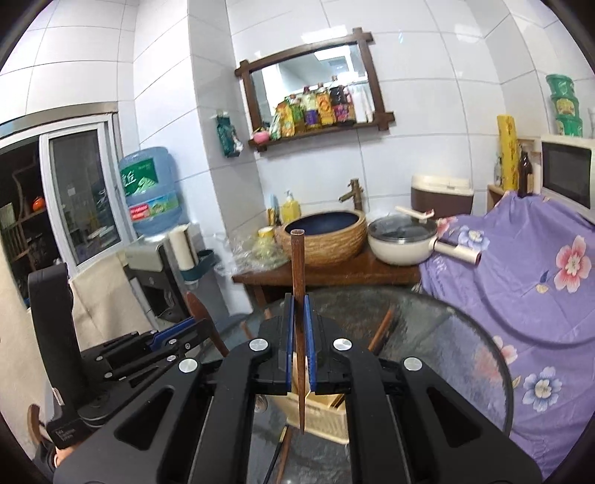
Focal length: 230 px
Prompt: Depth to the point at column 246, row 180, please.
Response: 117 centimeters

Prompt: Camera-wise, the point at column 160, row 368 or the point at column 248, row 295, which is closer?
Response: the point at column 160, row 368

Prompt: How far away from the viewer does the point at column 291, row 190 sit?
Response: 126 centimeters

Prompt: how far between the point at column 111, row 306 and the point at column 248, row 295
Response: 73 centimeters

Prompt: Estimate the distance from the camera to the point at column 305, row 133.
Response: 102 centimeters

